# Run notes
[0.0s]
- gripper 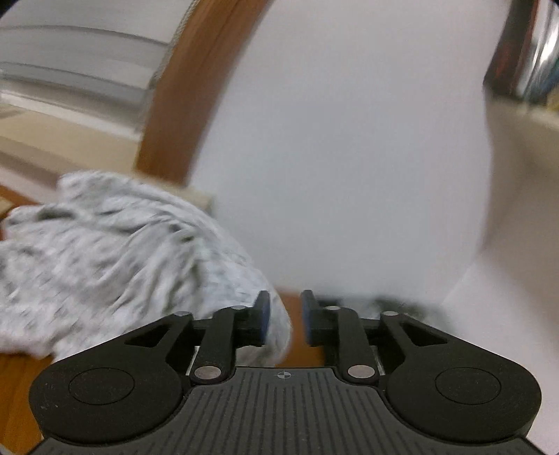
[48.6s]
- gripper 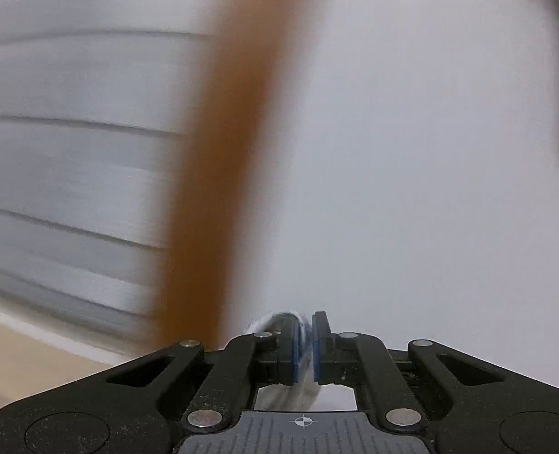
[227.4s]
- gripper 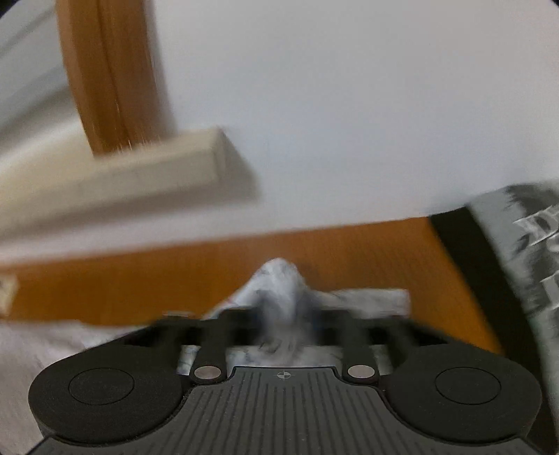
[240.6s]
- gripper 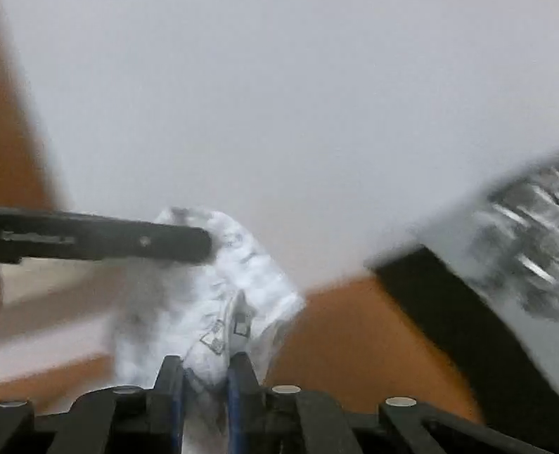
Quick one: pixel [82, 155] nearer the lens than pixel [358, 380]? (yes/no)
No.
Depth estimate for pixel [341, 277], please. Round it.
I'd say 19 inches.
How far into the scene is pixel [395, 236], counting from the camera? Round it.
Pixel [395, 236] sits about 19 inches away.
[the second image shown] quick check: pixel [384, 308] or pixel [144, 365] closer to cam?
Looks like pixel [144, 365].
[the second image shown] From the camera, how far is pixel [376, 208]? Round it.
Maybe 11 inches.
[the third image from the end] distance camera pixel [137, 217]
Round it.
Somewhere near 14 inches.
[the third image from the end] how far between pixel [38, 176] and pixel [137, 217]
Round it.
It comes to 6 inches.
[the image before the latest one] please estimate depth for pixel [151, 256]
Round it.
It's about 9 inches away.
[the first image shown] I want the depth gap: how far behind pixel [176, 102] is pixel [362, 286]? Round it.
Around 8 inches, I think.
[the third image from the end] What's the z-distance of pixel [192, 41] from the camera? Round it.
Roughly 13 inches from the viewpoint.
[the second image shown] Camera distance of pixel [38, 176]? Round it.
Approximately 13 inches.
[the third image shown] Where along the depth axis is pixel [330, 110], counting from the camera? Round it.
It's about 7 inches away.
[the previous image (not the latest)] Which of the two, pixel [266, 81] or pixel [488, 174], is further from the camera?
Pixel [488, 174] sits farther back.
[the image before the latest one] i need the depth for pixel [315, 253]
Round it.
Close to 9 inches.
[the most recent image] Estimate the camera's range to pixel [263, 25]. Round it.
17 inches, roughly.
